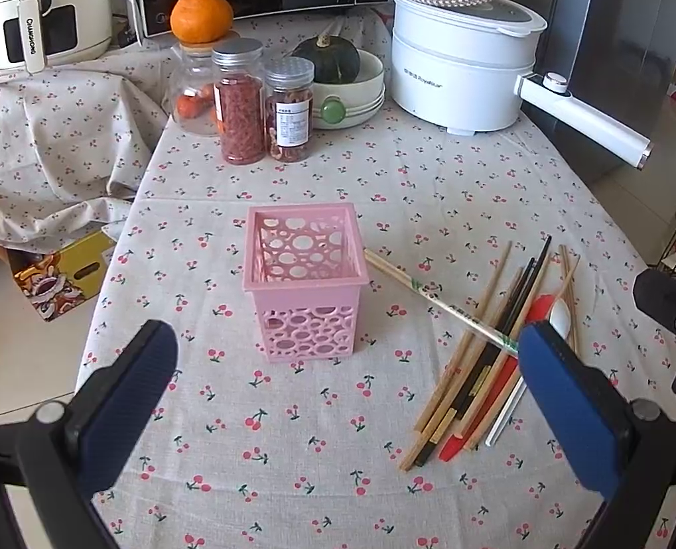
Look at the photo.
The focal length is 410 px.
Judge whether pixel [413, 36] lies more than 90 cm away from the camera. No.
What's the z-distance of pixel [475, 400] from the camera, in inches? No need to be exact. 11
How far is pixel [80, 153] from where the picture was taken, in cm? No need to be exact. 55
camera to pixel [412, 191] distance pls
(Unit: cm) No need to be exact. 46
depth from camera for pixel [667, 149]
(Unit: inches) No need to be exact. 48
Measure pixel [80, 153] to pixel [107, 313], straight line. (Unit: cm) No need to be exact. 38
